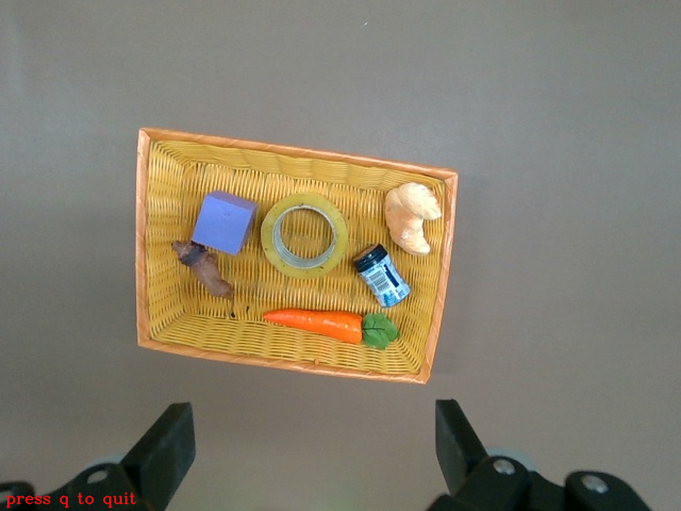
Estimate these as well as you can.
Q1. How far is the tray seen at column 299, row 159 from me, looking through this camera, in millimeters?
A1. about 506 mm

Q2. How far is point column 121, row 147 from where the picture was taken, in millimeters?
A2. about 562 mm

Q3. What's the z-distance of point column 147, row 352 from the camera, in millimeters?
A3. about 612 mm

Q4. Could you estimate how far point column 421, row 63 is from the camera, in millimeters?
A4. about 543 mm

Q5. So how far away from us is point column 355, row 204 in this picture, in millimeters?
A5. about 571 mm

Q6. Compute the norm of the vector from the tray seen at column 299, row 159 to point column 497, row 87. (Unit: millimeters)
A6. about 284 mm

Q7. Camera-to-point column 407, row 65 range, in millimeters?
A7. about 544 mm

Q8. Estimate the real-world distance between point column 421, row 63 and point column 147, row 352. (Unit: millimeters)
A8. about 568 mm

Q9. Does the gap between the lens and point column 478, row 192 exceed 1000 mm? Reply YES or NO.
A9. NO

